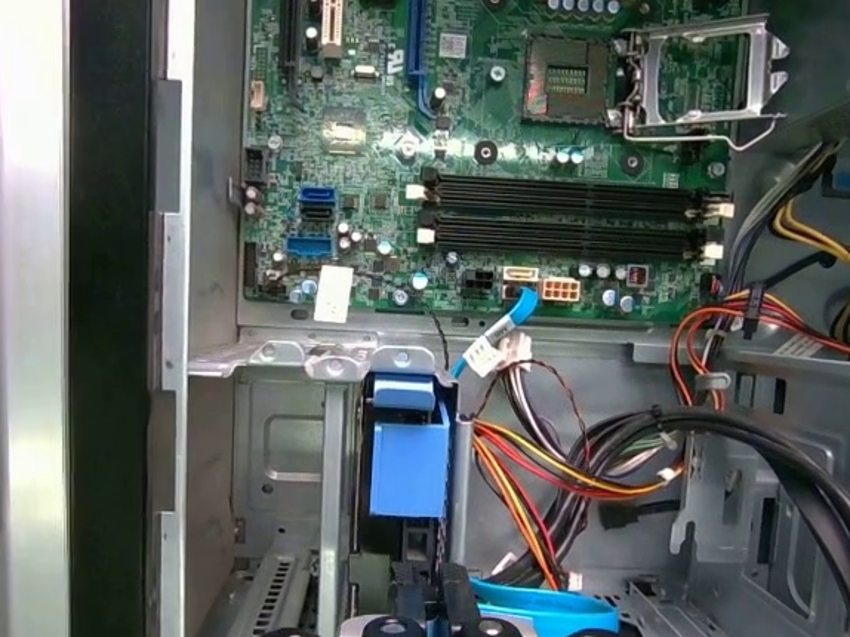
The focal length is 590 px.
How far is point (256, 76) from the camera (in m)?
0.286
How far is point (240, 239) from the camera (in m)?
0.293
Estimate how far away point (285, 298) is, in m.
0.296
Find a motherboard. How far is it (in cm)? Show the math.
Pixel: (436, 150)
Endpoints: (244, 141), (728, 162)
Apparent span = √((728 - 244)² + (162 - 141)²) = 484 px
Real span ≈ 24.5 cm
Distance from the camera = focal length · real span / apparent span = 590 · 24.5 / 484 = 29.9 cm
